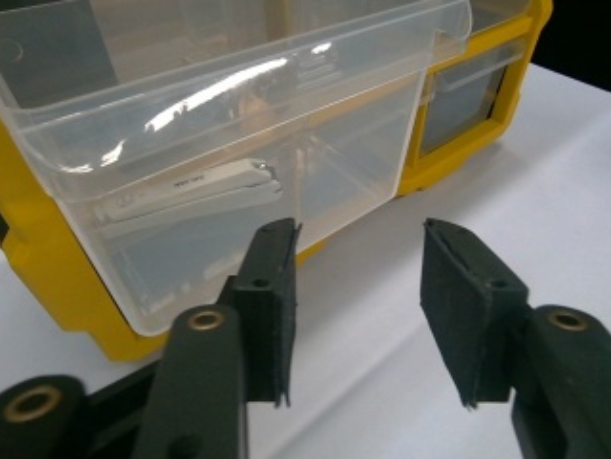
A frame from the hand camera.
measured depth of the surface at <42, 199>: 15.6 cm
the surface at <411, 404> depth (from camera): 22.9 cm
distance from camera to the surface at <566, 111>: 45.0 cm
